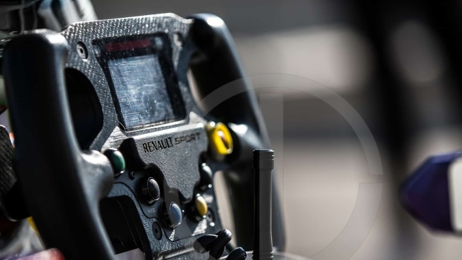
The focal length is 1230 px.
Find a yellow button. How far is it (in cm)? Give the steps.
Location: (220, 139)
Opposite edges: (214, 122), (225, 155)
Size in the image = sqrt((225 - 214)**2 + (155 - 122)**2) = 35 px
True size ~ 2.2 cm
Distance = focal length * true size / size in the image = 1230 * 2.2 / 35 = 77.3 cm
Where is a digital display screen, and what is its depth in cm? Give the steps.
Location: (141, 80)
Opposite edges: (122, 37), (161, 122)
Size in the image = sqrt((161 - 122)**2 + (122 - 37)**2) = 94 px
True size ~ 5.7 cm
Distance = focal length * true size / size in the image = 1230 * 5.7 / 94 = 74.6 cm
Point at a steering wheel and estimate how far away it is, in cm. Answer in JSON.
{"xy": [129, 148], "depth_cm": 72.4}
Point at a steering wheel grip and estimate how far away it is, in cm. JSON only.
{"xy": [63, 178], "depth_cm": 66.8}
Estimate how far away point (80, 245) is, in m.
0.68
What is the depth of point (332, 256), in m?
0.71
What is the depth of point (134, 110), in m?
0.74
